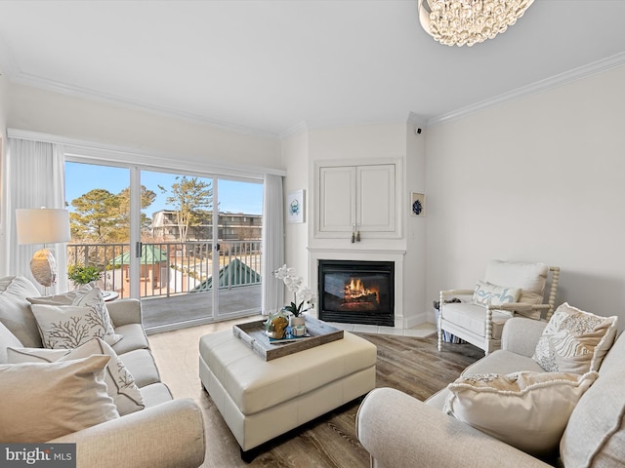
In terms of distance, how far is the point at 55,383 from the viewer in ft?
2.65

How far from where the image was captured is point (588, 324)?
1438 mm

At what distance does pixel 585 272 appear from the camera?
257 cm

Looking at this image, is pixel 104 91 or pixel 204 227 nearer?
pixel 104 91

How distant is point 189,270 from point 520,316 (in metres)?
3.72

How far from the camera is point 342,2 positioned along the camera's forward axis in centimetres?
179

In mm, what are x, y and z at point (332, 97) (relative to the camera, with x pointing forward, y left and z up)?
(3051, -210, 1438)

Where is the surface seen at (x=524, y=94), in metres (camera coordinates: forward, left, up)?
(2.89, -2.11, 1.39)

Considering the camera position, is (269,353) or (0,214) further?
(0,214)

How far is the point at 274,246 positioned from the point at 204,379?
230cm

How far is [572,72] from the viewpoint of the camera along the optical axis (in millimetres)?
2564

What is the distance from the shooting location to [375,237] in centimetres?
365

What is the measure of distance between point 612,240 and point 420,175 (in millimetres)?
1912

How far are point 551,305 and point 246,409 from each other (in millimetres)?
2652

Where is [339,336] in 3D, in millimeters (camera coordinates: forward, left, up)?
(2037, -188, -721)

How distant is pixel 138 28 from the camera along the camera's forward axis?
2023 mm

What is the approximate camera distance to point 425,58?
2.39 metres

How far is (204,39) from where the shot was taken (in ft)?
7.00

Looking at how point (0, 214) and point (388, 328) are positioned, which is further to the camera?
point (388, 328)

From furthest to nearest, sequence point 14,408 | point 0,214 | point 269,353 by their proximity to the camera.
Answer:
point 0,214 → point 269,353 → point 14,408

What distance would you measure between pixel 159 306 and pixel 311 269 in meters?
2.05

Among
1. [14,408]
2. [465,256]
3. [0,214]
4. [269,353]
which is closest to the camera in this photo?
[14,408]

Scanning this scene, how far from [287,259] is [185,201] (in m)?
1.60
